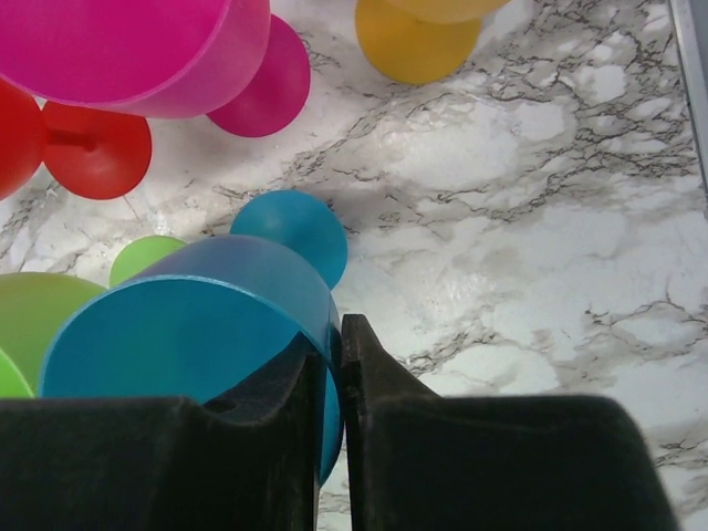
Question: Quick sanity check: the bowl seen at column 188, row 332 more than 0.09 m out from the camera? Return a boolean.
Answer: true

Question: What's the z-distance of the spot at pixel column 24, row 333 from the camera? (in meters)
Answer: 0.142 m

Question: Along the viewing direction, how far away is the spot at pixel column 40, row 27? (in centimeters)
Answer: 12.8 cm

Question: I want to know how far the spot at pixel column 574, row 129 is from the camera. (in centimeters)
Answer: 26.9 cm

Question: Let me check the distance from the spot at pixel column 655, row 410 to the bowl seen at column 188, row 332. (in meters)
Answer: 0.319 m

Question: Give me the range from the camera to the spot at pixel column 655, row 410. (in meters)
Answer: 0.305 m

